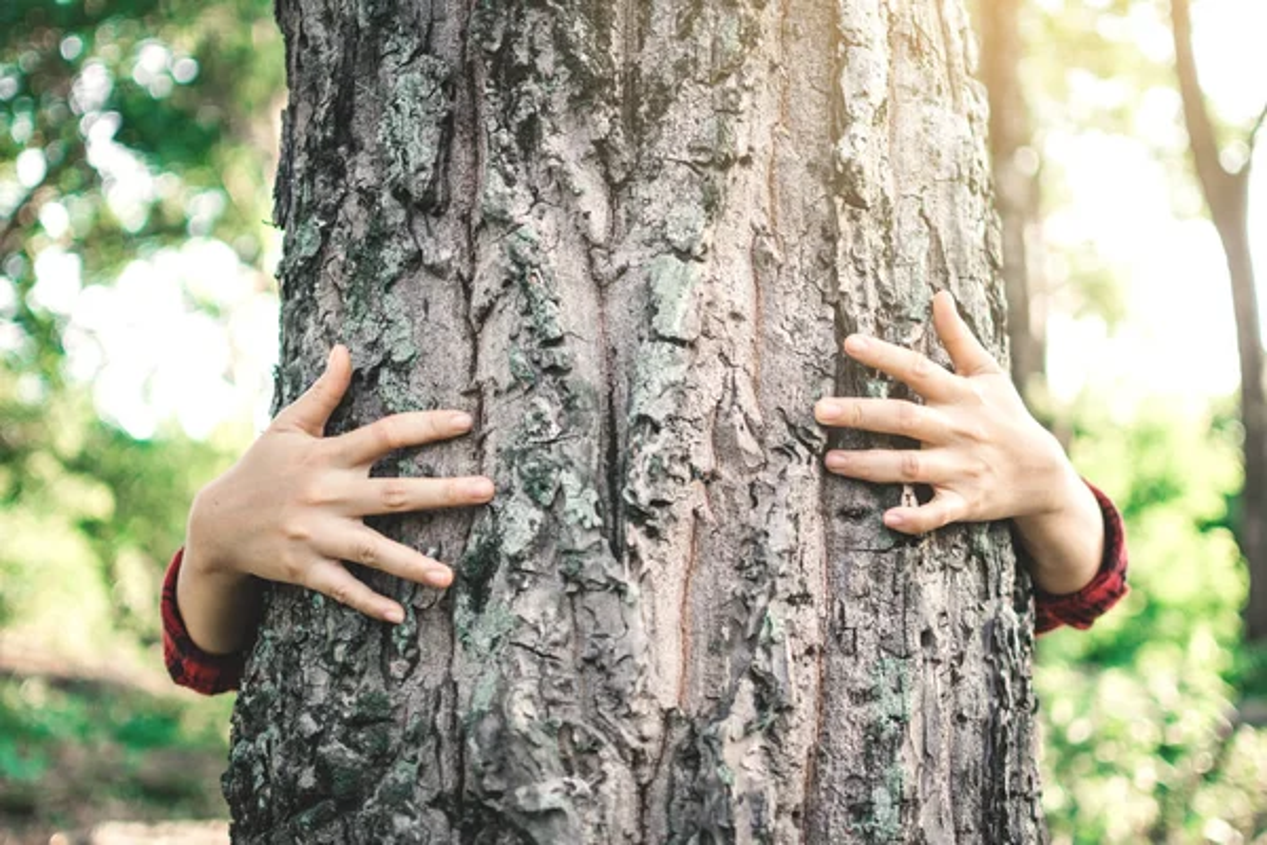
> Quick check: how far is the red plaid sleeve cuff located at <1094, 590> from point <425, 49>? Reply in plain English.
Straight-line distance, the red plaid sleeve cuff located at <1094, 590> to point <425, 49>: 472 mm.
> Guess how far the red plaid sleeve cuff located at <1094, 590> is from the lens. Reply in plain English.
The red plaid sleeve cuff located at <1094, 590> is at a depth of 817 mm.
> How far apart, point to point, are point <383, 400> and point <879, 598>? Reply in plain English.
The real-world distance between point <383, 400> and point <879, 598> is approximately 253 mm.
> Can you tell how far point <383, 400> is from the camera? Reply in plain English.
The depth of point <383, 400> is 688 mm.
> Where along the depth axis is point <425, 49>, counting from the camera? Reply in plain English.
Point <425, 49> has a depth from the camera of 696 mm.
